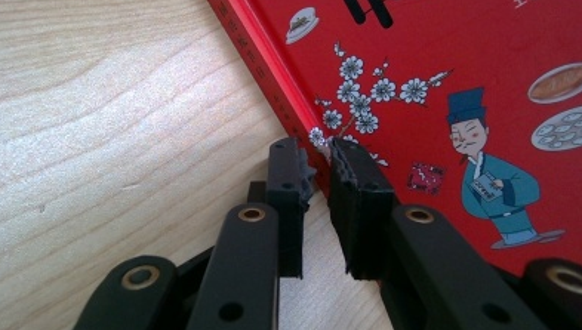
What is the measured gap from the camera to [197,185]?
0.096 m

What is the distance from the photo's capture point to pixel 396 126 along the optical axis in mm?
91

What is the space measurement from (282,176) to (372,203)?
0.021 m

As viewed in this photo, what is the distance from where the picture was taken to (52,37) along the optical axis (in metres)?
0.083

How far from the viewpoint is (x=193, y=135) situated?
0.098 meters

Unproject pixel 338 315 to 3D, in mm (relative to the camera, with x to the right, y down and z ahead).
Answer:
(16, 53, 113)

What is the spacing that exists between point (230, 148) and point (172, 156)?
0.060ft

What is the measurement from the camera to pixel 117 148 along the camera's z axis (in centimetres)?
8.6

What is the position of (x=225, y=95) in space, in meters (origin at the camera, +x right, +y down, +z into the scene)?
(-0.022, -0.023, 0.105)

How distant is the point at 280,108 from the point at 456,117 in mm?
49

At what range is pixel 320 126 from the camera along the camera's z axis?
0.098 metres

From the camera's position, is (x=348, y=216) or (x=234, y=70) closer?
(x=348, y=216)

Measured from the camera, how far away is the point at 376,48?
85 mm

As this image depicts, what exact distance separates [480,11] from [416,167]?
0.141ft

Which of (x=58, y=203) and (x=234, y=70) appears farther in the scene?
(x=234, y=70)

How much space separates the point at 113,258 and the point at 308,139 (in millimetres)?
62

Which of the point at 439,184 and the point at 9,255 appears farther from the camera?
the point at 439,184

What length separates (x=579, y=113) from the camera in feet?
0.239

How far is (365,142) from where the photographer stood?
0.096 meters

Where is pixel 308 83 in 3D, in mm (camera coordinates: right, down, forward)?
(5, -24, 96)

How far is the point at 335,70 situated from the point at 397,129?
0.080 feet
